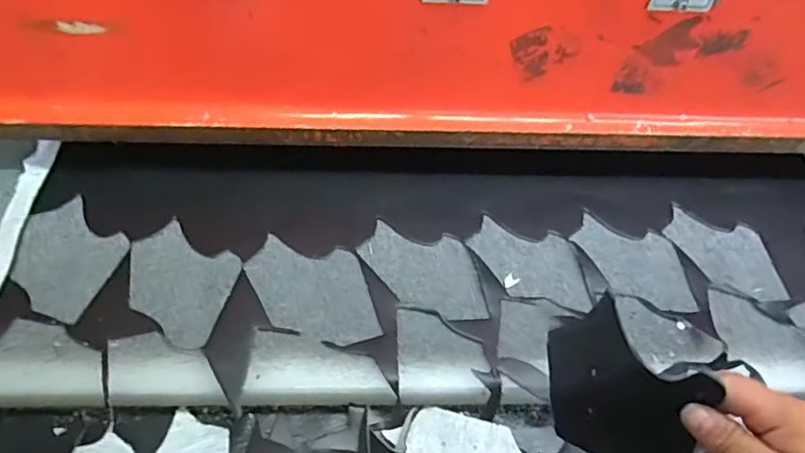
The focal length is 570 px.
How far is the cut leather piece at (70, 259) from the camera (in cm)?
56.1
